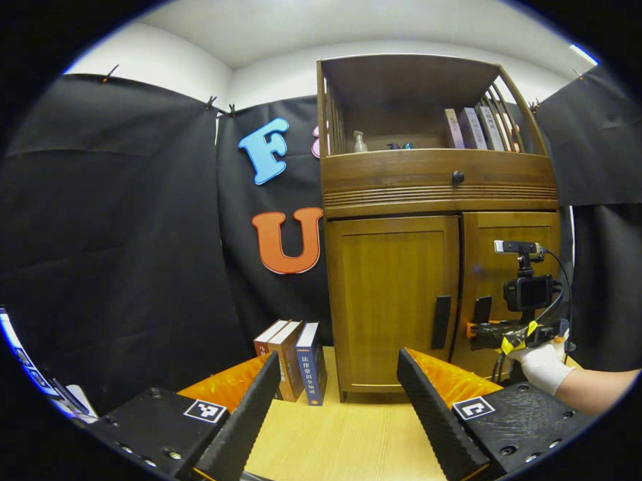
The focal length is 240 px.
The spot at (343, 419) or the dark knob at (457, 177), which one's closer?
A: the dark knob at (457, 177)
B: the spot at (343, 419)
Answer: A
What's the depth of the wooden shoe cabinet at (432, 197) in this frame?
A: 17.1 inches
B: 11.3 inches
C: 7.5 inches
Answer: A
need distance the spot at (234, 170) to the dark knob at (457, 177)
A: 38.4 inches
B: 74.4 inches
Answer: A
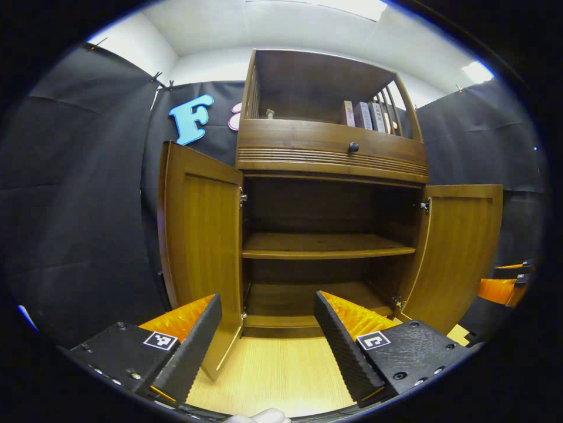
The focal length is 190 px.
The shoe cabinet at (332, 158) or the spot at (367, 264), which one's closer?
A: the shoe cabinet at (332, 158)
B: the spot at (367, 264)
Answer: A
What's the depth of the spot at (261, 140) in this frame?
A: 10.1 inches
B: 16.9 inches
C: 6.1 inches
D: 28.0 inches
Answer: B
need distance the spot at (367, 264) to the shoe cabinet at (332, 158)
A: 26.8 inches
B: 16.3 inches
Answer: A
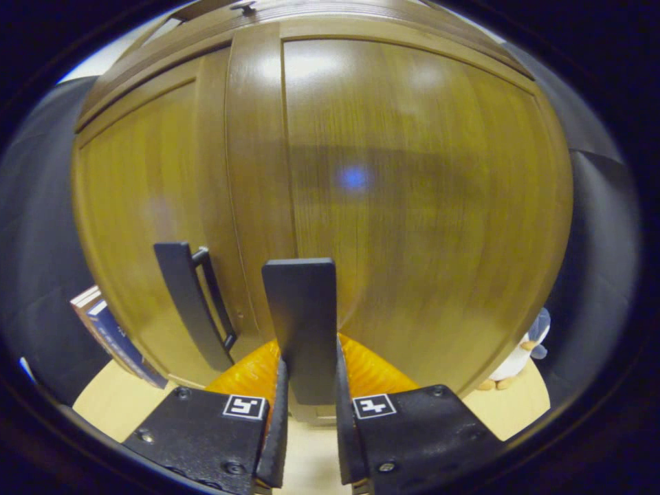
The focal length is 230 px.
The spot at (458, 270) or the spot at (258, 323), which one's closer?
A: the spot at (458, 270)
B: the spot at (258, 323)
Answer: A
What's the depth of the spot at (194, 219) in this frame?
A: 11.0 inches
B: 5.1 inches
C: 2.4 inches
Answer: B
need distance the spot at (233, 133) to the spot at (223, 388)
A: 3.7 inches
B: 6.0 inches
Answer: B
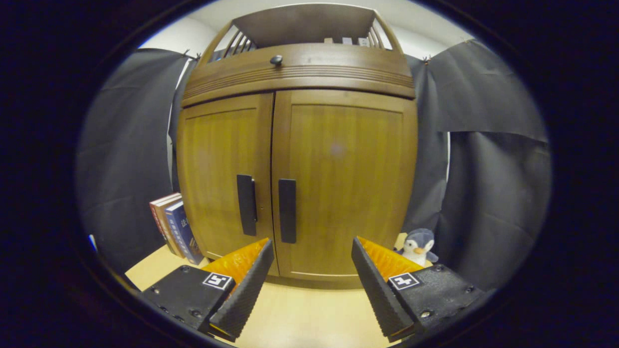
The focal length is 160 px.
The toy penguin at (417, 246) or the spot at (430, 103), which one's closer?
A: the toy penguin at (417, 246)
B: the spot at (430, 103)
Answer: A
What's the depth of the spot at (195, 270) in this frame?
A: 2.5 inches
B: 1.6 inches
C: 1.0 inches
Answer: A
need distance the spot at (286, 185) to the spot at (383, 202)
A: 7.4 inches
B: 4.2 inches
C: 2.3 inches
D: 13.2 inches
Answer: A
